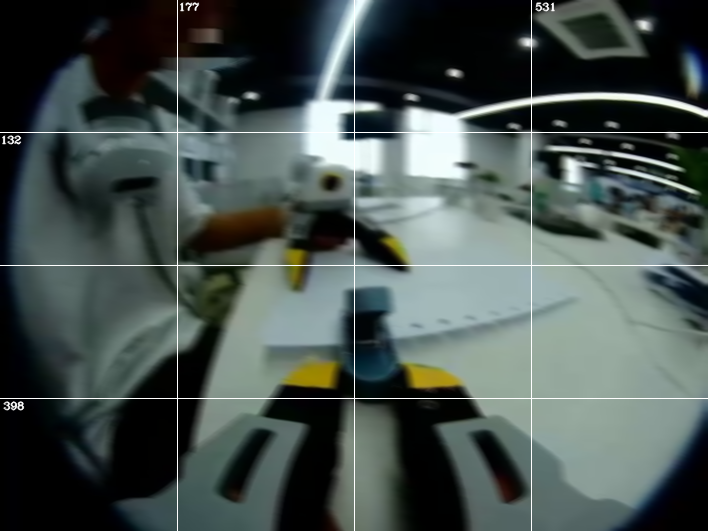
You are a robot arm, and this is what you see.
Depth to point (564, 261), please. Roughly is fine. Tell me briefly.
Roughly 29 cm.
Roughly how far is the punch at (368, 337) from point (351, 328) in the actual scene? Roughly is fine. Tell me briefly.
Around 1 cm.
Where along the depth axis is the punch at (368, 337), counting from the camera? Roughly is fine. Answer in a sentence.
It's about 12 cm away.
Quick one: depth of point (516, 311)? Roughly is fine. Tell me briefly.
17 cm, roughly.
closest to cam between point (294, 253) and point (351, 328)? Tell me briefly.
Should be point (351, 328).
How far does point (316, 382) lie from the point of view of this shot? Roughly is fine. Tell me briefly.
8 cm.
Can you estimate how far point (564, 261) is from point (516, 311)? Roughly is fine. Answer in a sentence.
The distance is about 23 cm.
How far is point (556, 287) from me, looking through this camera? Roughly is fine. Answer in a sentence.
I'd say 21 cm.
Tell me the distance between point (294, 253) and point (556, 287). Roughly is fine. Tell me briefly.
About 31 cm apart.
